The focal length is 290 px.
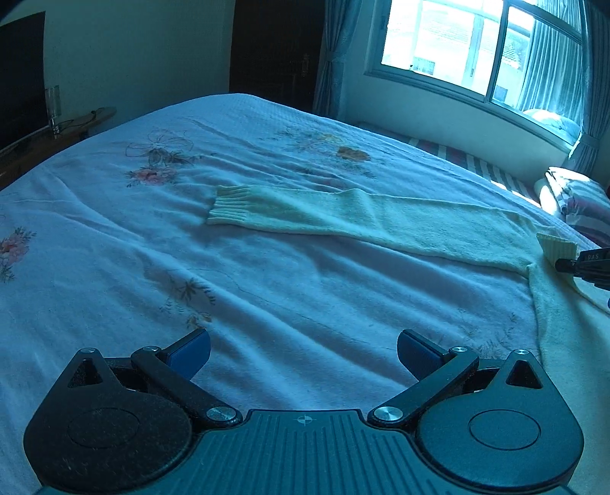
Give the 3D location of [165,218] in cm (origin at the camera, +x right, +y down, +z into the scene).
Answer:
(-14.9, -4.9, 27.5)

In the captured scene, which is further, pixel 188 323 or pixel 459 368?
pixel 188 323

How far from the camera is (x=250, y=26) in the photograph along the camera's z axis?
5.649ft

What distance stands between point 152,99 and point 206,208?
2.147 meters

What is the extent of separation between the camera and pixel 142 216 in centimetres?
27.4

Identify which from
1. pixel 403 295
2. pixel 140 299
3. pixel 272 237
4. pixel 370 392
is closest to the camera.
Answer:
pixel 370 392

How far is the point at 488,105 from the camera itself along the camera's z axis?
56.27 inches

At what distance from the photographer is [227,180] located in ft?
1.131

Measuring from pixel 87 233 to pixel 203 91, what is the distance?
243.3 cm

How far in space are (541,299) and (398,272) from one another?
181 mm

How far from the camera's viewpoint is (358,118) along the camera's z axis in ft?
6.217

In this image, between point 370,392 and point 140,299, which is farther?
point 140,299

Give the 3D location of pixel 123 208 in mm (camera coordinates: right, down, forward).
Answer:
(-212, -65, 279)

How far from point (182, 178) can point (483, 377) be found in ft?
1.238

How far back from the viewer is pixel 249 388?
159 millimetres

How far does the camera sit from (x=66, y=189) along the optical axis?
27.7cm

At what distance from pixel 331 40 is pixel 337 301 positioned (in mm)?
2001

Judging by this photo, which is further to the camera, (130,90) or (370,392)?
(130,90)

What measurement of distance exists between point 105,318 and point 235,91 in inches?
102.81

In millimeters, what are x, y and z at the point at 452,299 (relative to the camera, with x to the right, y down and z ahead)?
(135, 32, 238)

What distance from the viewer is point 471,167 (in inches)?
58.64

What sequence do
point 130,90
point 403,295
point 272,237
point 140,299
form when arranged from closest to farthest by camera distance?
point 140,299 → point 403,295 → point 272,237 → point 130,90

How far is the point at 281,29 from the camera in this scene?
5.409 feet
